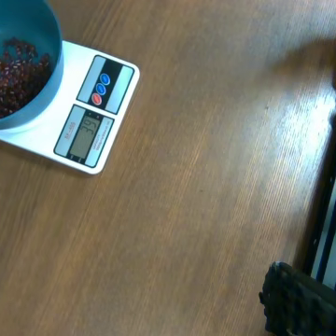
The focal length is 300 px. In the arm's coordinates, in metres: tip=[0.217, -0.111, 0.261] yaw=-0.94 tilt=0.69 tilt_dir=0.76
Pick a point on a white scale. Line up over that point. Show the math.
White scale: pixel (92, 117)
Going straight down, the gripper lands at: (150, 248)
Gap right in the image ≈ -0.071 m
Gap up in the image ≈ 0.157 m
Image right, in the arm's axes = (cos(yaw), sin(yaw)) = (cos(-0.94), sin(-0.94)) = (0.590, -0.808)
Image up, in the arm's axes = (-sin(yaw), cos(yaw)) = (0.808, 0.590)
Move = gap right * image right + gap up * image up = -0.071 * (0.590, -0.808) + 0.157 * (0.808, 0.590) = (0.085, 0.150) m
Goal = tip + move = (0.217, -0.111) + (0.085, 0.150) = (0.302, 0.039) m
Length of the move = sqrt(0.085^2 + 0.150^2) = 0.172 m
Lined up before moving (within 0.02 m)? 0.172 >= 0.02, so no
